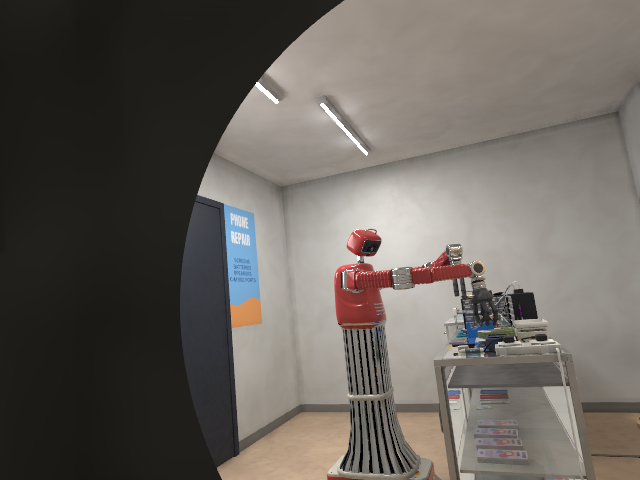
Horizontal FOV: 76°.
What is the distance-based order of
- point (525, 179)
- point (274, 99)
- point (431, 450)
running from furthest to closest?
1. point (525, 179)
2. point (431, 450)
3. point (274, 99)

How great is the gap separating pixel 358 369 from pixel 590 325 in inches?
99.90

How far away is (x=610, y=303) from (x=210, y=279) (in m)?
3.382

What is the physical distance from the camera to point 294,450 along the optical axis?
3257 mm

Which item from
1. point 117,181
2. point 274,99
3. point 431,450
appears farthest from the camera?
point 431,450

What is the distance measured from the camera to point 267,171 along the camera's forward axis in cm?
428.4

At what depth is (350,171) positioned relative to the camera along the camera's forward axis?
4541 mm

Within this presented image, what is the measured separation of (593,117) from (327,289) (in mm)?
3013

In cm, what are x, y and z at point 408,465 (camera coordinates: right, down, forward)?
(44.8, 114.1, 206.9)

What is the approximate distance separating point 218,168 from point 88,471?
384.3 cm

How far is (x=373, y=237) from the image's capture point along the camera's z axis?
228.9cm

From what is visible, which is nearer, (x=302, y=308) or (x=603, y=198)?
(x=603, y=198)

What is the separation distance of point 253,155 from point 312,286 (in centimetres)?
159.8

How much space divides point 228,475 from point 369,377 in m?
1.490

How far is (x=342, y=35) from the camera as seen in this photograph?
2.237m

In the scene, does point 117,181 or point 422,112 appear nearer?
point 117,181

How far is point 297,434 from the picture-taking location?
12.022 feet

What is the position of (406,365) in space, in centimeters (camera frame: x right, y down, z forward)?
(86.3, 125.2, 408.0)

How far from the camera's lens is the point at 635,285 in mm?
3445

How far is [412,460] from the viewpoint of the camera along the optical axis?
6.929 feet

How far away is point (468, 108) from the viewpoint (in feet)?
10.770

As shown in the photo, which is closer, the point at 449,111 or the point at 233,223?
the point at 449,111

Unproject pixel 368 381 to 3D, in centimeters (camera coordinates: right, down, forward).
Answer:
(25.3, 73.9, 213.6)
